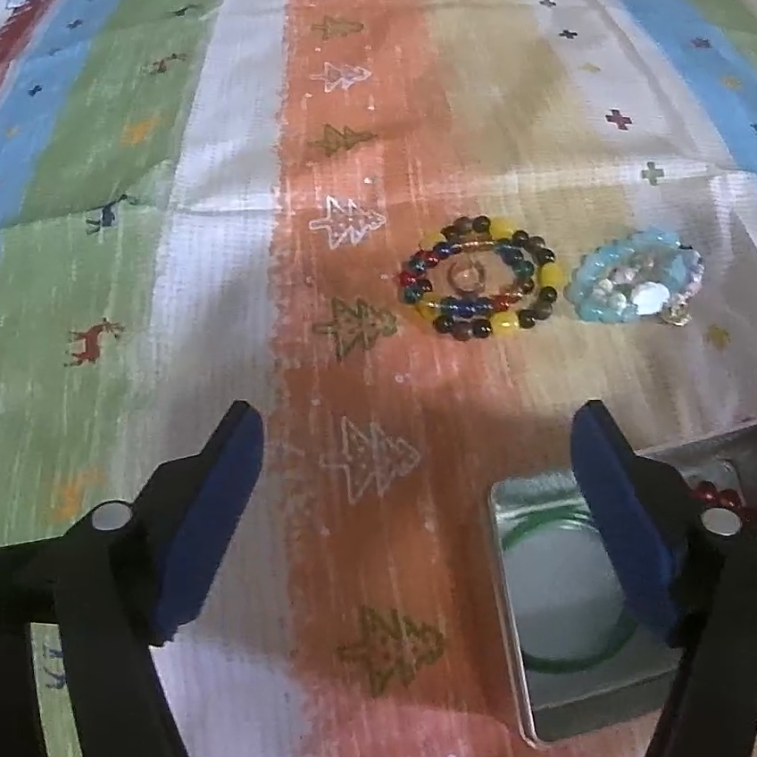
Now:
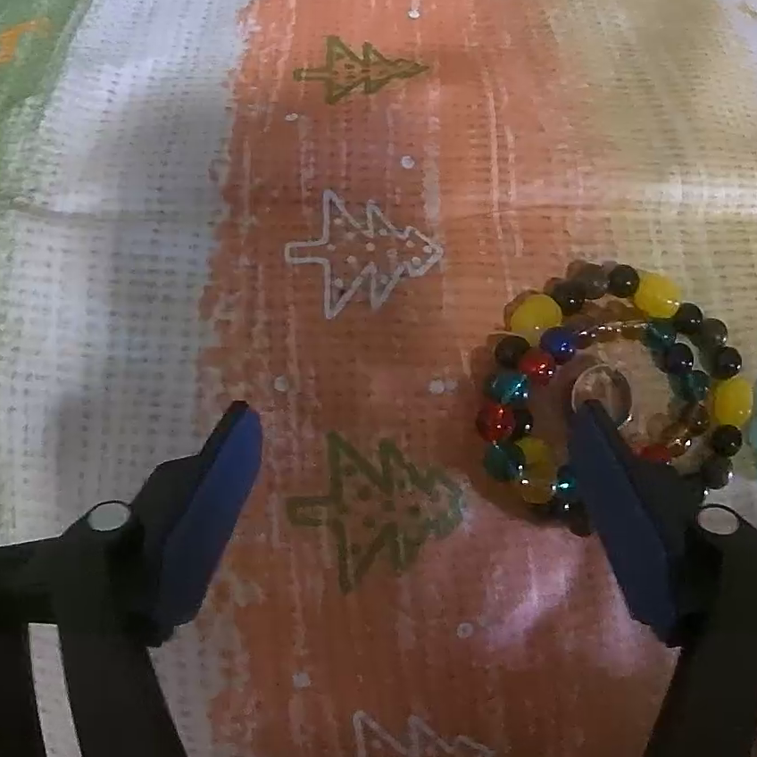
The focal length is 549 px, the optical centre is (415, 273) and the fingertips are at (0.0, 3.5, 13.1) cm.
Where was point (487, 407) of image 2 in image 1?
[406, 278]
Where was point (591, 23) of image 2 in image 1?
[473, 97]
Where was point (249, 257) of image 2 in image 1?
[292, 228]
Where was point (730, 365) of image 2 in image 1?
[547, 258]
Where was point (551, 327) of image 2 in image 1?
[439, 243]
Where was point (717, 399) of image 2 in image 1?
[540, 274]
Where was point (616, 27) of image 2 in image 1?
[490, 96]
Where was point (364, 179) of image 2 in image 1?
[346, 189]
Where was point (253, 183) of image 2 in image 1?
[292, 195]
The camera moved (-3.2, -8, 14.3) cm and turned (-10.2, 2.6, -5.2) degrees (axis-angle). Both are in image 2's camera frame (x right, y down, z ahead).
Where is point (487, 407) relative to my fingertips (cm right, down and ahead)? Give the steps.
Same point in image 1: (406, 278)
Lens distortion: small
Corrected for the turn = (406, 278) rotated by (10.2, -2.6, 5.2) degrees = (385, 177)
Parallax in y = 177 - 407 = -230 px
Pixels from centre = 177 - 273 = -96 px
Depth = (focal length * move down - pixels from centre * move ahead) / parallax = (549 * (-8) - (-96) * 14.3) / (-230) = (-4392 - (-1372.8)) / (-230) = -3019.2 / (-230) = 13.1 cm
Right of the camera = (x - centre x) * depth / focal length = (487 - 415) * 13.1 / 549 = 1.7 cm
Down from the camera = (y - centre y) * depth / focal length = (407 - 273) * 13.1 / 549 = 3.2 cm
From the fingertips = (right, down, depth) - fingertips = (1.7, 3.2, 13.1) - (0.0, 3.5, 13.1) = (1.7, -0.3, 0.0) cm
Would the fingertips close on that exact spot? yes
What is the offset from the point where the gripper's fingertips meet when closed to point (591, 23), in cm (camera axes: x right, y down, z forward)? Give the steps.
Same point in image 1: (473, 97)
Lens distortion: too large to triangulate
Depth: about 19.3 cm
Right of the camera: about 6.9 cm
Down from the camera: about -9.9 cm
From the fingertips = (right, down, depth) - fingertips = (6.9, -9.9, 19.3) - (0.0, 3.5, 13.1) = (6.9, -13.4, 6.2) cm
Would the fingertips close on that exact spot? no
